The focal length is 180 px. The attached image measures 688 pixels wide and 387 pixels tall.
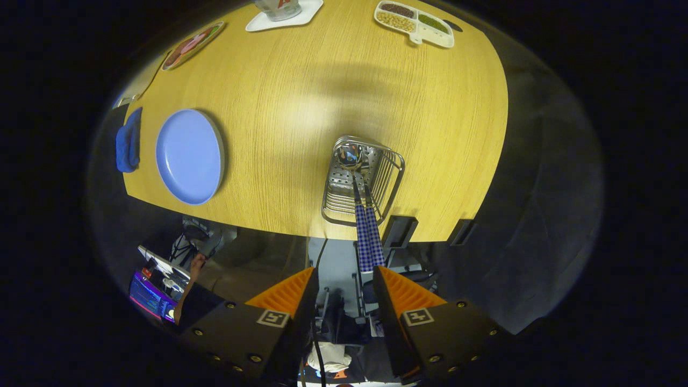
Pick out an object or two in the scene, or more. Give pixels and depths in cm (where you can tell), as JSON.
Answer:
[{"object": "picture plate", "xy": [192, 44]}, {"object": "wooden table", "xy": [301, 107], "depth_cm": 22.2}, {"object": "wire cutlery holder", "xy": [363, 180]}, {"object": "blue plate", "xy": [189, 156]}, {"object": "blue cloth", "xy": [129, 141]}, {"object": "white mat", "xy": [307, 12]}]

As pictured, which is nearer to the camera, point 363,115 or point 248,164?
point 363,115

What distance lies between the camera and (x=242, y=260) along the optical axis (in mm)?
413

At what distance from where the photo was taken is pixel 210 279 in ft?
0.932

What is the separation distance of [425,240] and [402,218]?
118 millimetres

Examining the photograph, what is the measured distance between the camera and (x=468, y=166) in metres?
0.284

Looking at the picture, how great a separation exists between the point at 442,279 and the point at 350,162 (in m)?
1.176

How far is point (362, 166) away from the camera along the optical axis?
10.38 inches

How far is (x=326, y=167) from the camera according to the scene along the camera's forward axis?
274 mm

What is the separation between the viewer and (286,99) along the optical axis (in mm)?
213

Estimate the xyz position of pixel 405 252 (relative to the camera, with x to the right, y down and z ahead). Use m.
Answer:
(0.449, 0.476, 1.291)

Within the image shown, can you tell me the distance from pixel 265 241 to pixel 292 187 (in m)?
0.396

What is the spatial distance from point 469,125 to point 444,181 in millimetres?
137

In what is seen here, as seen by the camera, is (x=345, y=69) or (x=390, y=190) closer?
(x=345, y=69)

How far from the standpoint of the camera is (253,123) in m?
0.226

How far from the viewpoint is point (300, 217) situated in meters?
0.319

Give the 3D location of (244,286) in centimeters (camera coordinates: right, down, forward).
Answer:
(-23.7, 22.6, 30.5)

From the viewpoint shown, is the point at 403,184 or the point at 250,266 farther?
the point at 250,266
